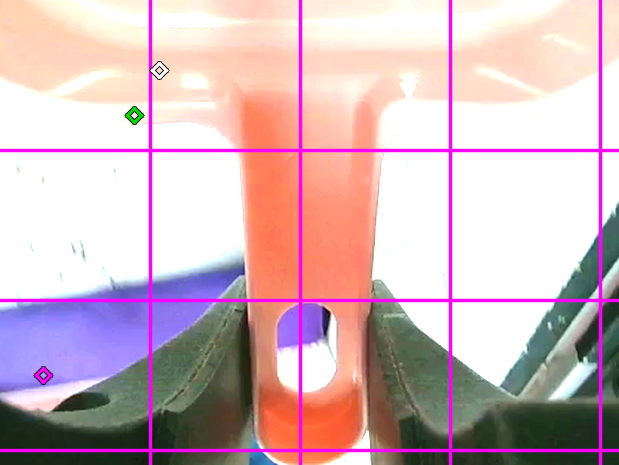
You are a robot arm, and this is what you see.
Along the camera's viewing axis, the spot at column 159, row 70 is 4.2 inches out.
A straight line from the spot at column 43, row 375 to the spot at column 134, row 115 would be 5.3 inches long.
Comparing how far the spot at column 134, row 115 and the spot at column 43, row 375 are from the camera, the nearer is the spot at column 134, row 115.
